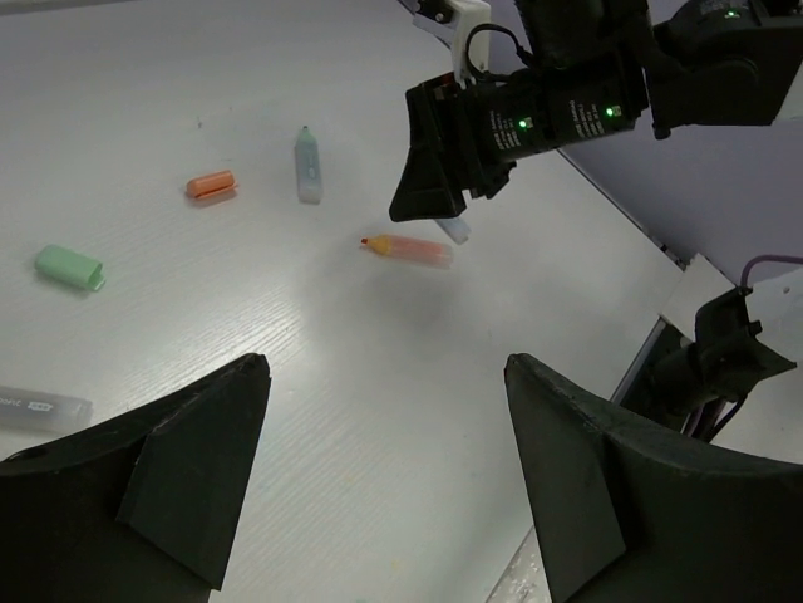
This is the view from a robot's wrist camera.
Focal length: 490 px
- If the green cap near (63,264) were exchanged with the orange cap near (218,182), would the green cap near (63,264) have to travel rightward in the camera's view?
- yes
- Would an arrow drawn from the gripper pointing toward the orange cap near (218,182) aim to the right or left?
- left
